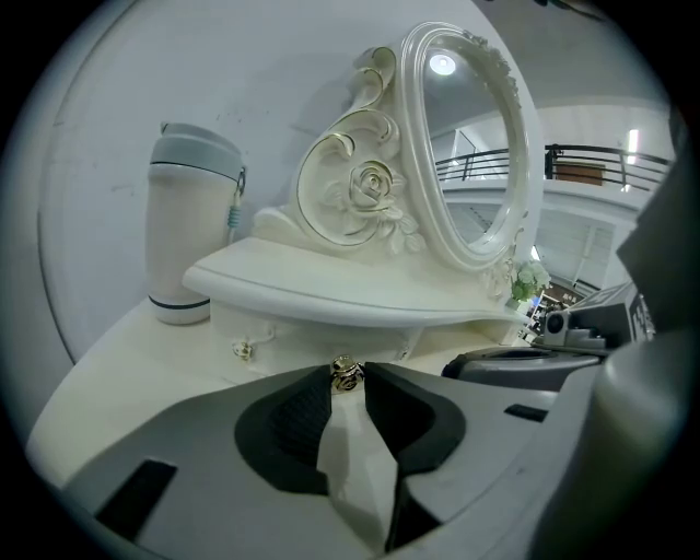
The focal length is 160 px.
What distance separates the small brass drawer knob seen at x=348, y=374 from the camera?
0.097 m, roughly.
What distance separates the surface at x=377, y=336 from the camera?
0.119 m, roughly.
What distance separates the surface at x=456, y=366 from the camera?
0.082 m, roughly.
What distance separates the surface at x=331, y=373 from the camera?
0.096 m, roughly.
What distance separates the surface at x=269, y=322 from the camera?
0.084 m, roughly.
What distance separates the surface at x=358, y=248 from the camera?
0.221 m, roughly.
